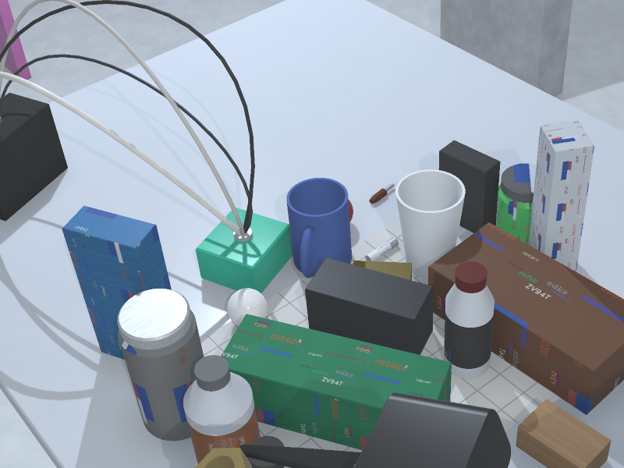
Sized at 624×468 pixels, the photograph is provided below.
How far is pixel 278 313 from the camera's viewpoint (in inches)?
42.00

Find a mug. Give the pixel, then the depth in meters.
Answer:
(319, 228), 1.056 meters

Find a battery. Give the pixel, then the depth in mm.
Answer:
(382, 249), 1118 mm

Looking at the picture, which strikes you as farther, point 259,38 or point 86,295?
point 259,38

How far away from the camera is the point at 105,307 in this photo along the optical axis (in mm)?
982

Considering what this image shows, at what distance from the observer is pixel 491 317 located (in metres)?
0.933

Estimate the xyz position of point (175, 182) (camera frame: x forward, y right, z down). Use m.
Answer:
(1.041, -0.146, -0.055)

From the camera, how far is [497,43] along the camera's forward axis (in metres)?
2.404

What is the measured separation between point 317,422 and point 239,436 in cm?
9.1

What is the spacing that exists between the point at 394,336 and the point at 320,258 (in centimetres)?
14.7

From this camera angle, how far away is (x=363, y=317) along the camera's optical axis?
984 millimetres

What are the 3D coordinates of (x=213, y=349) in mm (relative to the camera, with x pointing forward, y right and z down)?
(1033, -105, 123)

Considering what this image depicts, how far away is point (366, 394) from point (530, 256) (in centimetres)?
25.2

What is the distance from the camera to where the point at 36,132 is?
1226 millimetres

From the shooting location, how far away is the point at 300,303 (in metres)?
1.076

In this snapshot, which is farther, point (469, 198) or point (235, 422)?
point (469, 198)

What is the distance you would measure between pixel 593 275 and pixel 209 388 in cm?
47.5

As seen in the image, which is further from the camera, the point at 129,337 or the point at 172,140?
the point at 172,140

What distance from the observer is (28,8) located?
109.2 cm
